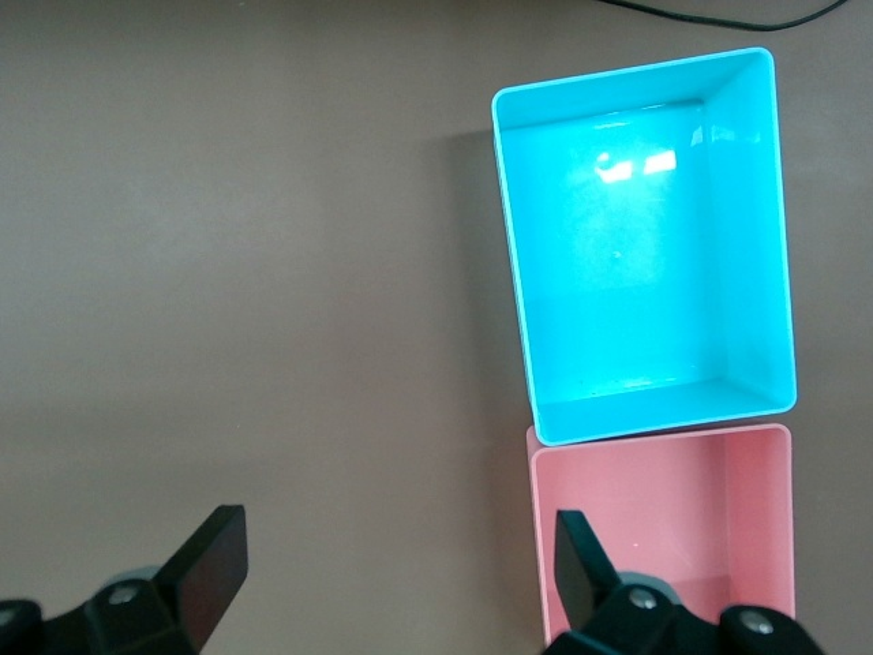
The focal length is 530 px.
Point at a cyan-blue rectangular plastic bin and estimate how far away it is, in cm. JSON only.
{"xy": [641, 173], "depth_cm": 55.7}
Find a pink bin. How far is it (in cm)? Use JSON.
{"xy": [689, 511], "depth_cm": 59.4}
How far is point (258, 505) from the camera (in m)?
0.60
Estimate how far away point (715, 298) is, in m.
0.57
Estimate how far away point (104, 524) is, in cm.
60.9
